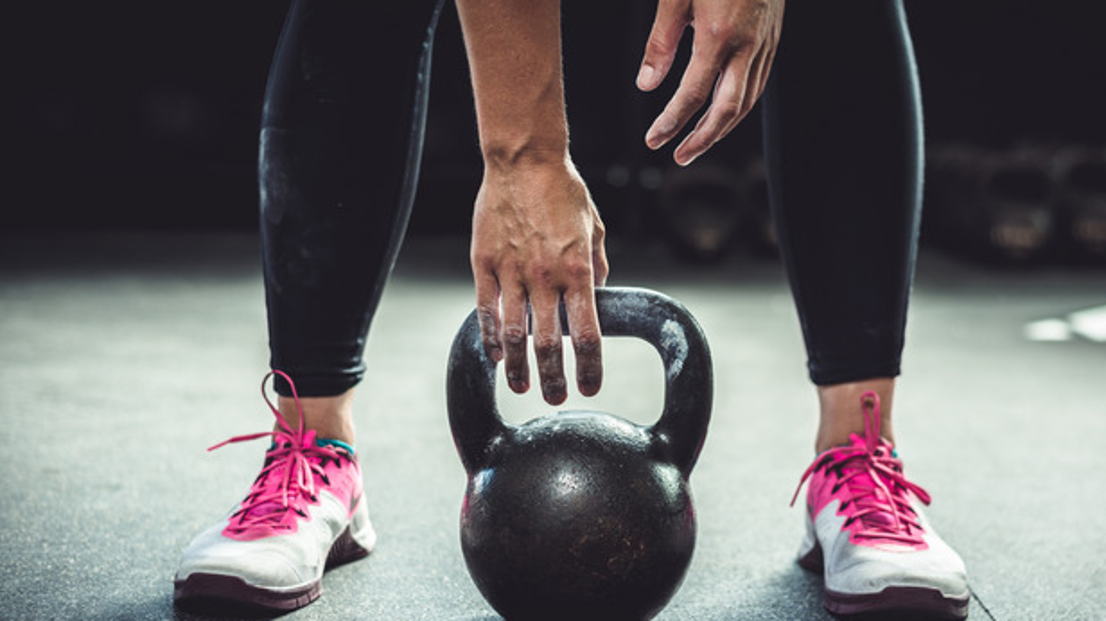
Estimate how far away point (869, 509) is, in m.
0.952
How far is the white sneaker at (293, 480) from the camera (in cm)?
95.0
